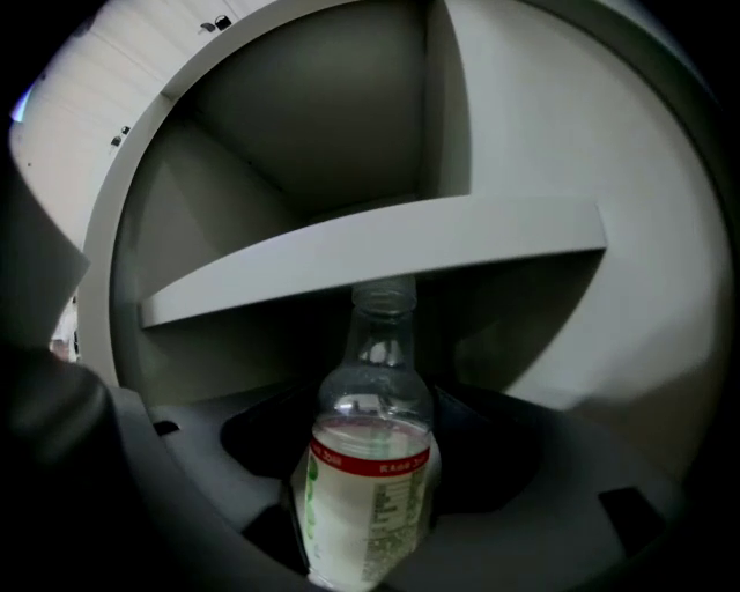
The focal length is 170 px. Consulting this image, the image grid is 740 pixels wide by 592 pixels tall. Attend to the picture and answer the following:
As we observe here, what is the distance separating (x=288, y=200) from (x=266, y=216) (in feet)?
0.337

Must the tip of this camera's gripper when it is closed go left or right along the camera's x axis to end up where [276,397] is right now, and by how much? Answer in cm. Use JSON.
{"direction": "left", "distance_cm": 3.2}

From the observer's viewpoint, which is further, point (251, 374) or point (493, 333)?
point (251, 374)

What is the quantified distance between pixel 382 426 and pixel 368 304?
0.178 feet

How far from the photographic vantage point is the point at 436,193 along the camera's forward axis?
238mm

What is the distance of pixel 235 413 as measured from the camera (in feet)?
0.131

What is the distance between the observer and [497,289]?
12.7cm

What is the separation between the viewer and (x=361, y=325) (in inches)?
3.32

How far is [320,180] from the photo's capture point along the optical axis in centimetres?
30.1

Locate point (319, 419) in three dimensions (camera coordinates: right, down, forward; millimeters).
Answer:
(-25, 56, 69)

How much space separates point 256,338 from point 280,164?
0.926 ft

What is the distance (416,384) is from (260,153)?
35.2cm

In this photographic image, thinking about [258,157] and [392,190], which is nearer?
[258,157]

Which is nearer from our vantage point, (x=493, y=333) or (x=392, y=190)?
(x=493, y=333)

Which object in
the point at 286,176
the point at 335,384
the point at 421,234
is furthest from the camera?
the point at 286,176

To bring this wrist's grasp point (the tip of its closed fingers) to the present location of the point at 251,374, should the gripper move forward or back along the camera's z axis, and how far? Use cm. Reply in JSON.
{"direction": "forward", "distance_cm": 7.4}

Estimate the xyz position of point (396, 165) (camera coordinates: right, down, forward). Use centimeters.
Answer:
(4.2, -25.3, 29.0)

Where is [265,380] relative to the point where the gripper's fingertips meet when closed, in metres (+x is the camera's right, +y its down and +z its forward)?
(-0.142, 0.062, 0.096)

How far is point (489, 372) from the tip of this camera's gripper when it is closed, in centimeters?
13.5

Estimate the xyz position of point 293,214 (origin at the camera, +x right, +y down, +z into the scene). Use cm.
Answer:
(-18.5, -18.8, 35.6)

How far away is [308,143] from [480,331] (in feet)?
1.148

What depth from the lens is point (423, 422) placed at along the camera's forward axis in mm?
67

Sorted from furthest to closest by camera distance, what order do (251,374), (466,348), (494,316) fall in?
(466,348) > (251,374) > (494,316)

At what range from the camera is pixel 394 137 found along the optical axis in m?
0.219

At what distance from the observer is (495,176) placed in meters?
0.094

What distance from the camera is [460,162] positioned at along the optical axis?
0.444ft

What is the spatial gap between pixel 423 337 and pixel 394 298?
1.037ft
